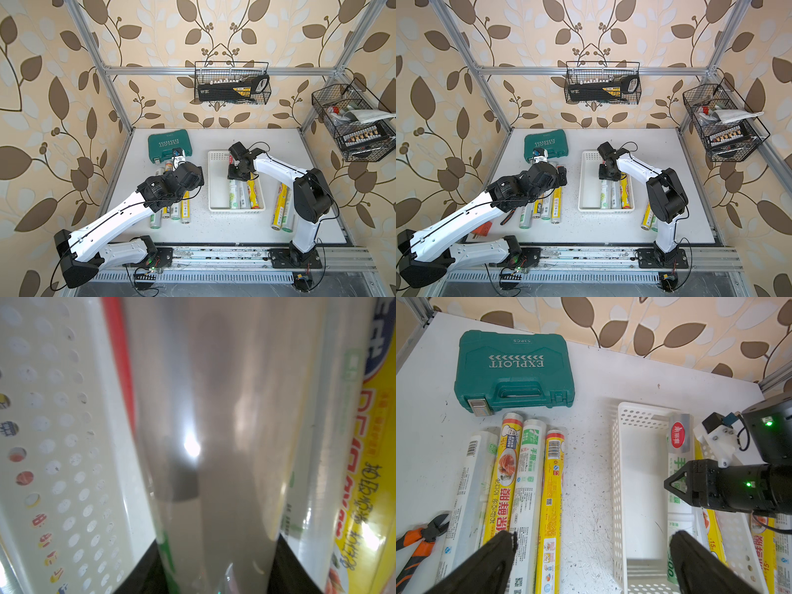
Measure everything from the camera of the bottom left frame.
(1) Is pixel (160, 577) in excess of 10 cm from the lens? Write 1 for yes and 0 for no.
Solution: 0
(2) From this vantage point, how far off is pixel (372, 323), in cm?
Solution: About 7.0 cm.
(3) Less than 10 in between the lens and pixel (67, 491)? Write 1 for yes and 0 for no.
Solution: 1
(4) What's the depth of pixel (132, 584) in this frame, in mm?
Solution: About 65 mm from the camera.
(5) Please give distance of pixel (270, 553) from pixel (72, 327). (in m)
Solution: roughly 0.200 m
